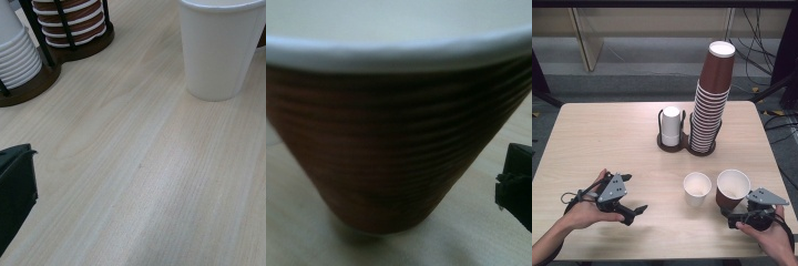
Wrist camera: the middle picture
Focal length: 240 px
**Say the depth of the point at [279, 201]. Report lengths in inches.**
Around 5.0 inches.

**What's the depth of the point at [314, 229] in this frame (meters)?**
Somewhere near 0.119 meters.

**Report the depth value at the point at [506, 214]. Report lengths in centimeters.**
13.4 centimeters, roughly.

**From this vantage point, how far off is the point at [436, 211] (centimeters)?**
It's 13.2 centimeters away.

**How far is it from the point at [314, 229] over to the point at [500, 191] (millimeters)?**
I'd say 88 millimeters.

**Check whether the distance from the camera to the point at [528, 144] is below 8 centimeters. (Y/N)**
N.

